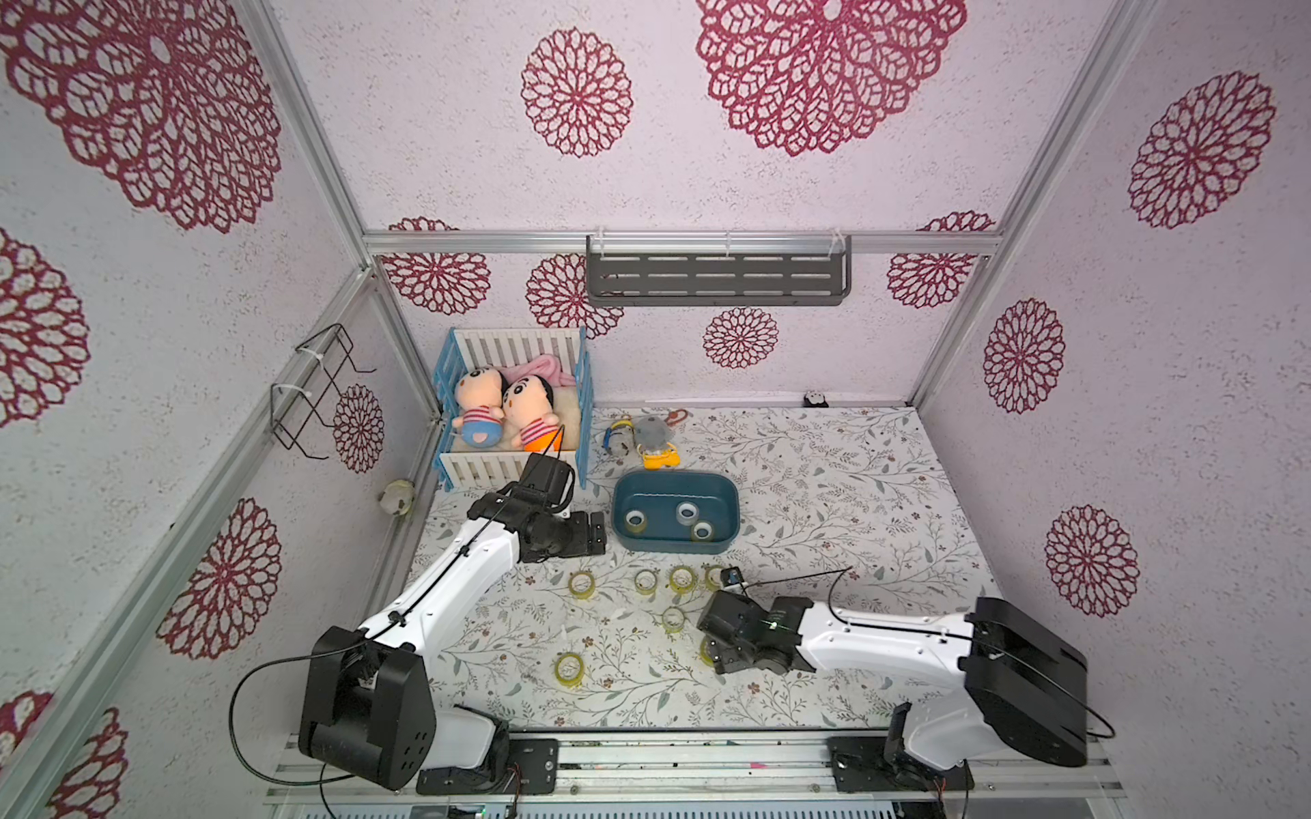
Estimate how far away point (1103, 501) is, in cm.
77.4
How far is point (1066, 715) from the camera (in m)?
0.436
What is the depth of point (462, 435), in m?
1.060
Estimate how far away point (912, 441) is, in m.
1.177
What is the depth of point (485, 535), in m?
0.564
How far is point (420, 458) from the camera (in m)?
1.206
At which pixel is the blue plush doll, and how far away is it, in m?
(480, 392), 1.074 m
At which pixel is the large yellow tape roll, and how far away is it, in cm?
(582, 585), 94.7 cm
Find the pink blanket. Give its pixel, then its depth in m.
(549, 366), 1.126 m
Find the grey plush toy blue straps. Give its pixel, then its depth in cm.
(619, 437), 111.2 cm
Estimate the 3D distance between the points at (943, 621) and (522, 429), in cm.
81.6
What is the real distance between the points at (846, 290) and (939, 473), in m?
0.476
